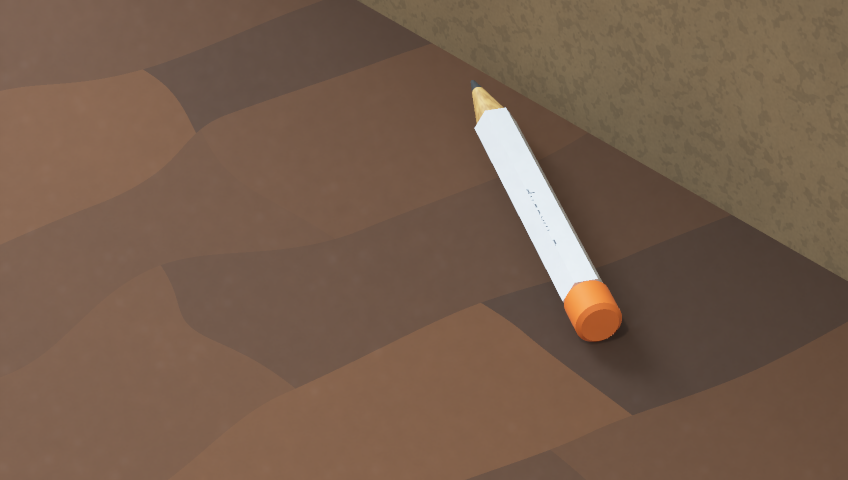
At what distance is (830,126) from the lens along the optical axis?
506mm

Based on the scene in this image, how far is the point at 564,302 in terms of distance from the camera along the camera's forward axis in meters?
0.507

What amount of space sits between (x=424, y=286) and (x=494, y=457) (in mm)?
60

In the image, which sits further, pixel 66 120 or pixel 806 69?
pixel 66 120

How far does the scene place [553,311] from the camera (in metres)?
0.515

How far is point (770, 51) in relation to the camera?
1.676 ft

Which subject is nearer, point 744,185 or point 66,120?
point 744,185

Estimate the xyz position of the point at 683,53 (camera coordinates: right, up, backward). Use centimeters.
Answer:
(6.0, 4.3, -53.3)

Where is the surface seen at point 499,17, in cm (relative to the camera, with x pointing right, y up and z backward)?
(1.9, 5.6, -58.1)

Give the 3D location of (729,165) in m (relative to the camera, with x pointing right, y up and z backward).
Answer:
(0.071, 0.017, -0.537)

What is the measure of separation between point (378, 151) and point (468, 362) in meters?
0.085

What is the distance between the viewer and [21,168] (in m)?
0.563

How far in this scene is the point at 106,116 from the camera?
1.906 ft

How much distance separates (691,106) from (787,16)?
44 millimetres

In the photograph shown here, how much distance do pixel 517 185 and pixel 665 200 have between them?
0.037 m

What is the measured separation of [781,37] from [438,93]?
4.36 inches

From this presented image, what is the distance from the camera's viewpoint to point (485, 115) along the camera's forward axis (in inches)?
22.12

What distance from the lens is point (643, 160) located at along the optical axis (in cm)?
56.0

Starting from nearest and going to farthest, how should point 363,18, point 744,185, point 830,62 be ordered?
point 830,62
point 744,185
point 363,18

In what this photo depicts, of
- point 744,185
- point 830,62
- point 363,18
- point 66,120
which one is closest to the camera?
point 830,62

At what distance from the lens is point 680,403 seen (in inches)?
19.24

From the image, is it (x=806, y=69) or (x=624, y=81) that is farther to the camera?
(x=624, y=81)

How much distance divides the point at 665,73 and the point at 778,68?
0.122 ft
